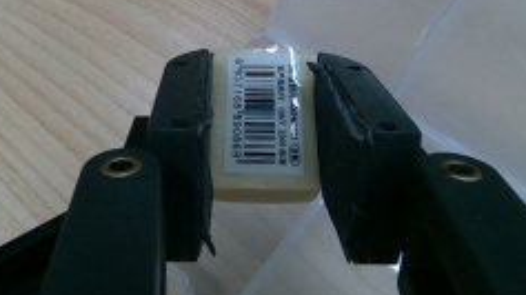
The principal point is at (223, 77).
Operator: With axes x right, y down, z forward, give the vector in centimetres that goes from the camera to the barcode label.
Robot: (0.9, 0.0, 10.2)
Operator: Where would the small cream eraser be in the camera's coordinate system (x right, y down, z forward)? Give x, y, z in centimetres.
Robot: (0.8, 1.5, 9.3)
